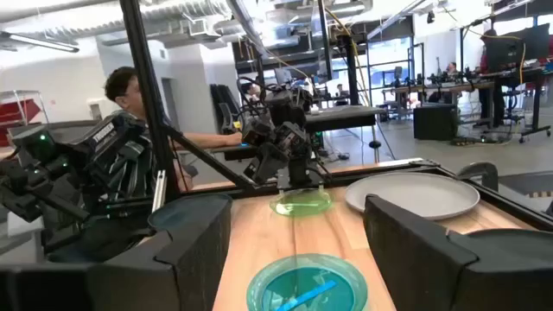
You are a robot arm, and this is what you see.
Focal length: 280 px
In this photo, of the spot at pixel <223, 77> and the spot at pixel <85, 17>, the one closer to the camera is the spot at pixel <85, 17>.
In this photo, of the spot at pixel <288, 41> and the spot at pixel <264, 213>, the one closer to the camera is the spot at pixel <264, 213>.
In this photo, of the spot at pixel <323, 121> and the spot at pixel <540, 159>, the one closer to the camera is the spot at pixel <323, 121>.
The camera is separated from the spot at pixel <121, 225> by 71 centimetres.
The Euclidean distance from the spot at pixel <121, 225> to the spot at pixel <264, 213> measures 38 centimetres.
Taking depth into account, the spot at pixel <85, 17> and the spot at pixel <323, 121> are 407 centimetres apart.
